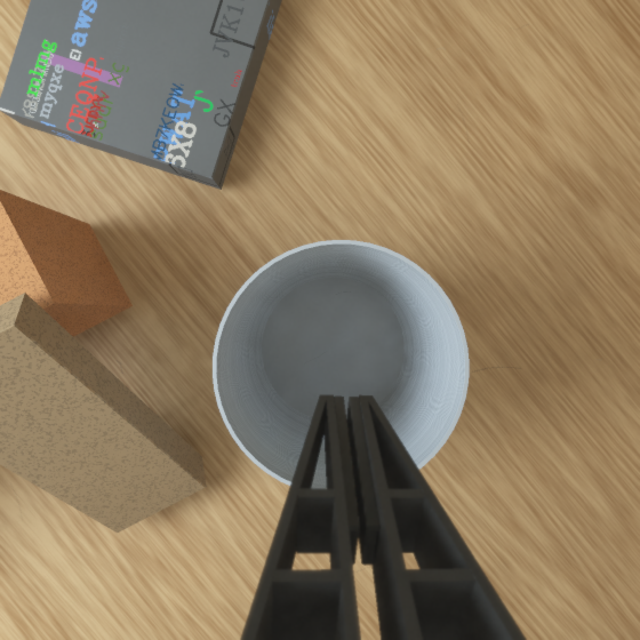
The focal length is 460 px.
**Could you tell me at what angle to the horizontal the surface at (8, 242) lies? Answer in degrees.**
0°

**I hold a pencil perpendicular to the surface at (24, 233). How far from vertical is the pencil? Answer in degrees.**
89°

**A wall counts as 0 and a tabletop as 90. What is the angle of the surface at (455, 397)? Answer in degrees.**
1°

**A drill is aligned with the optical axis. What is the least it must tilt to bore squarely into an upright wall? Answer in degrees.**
89°

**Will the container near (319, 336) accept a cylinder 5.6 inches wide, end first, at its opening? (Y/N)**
N

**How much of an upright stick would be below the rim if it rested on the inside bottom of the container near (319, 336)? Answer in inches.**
3.4 inches

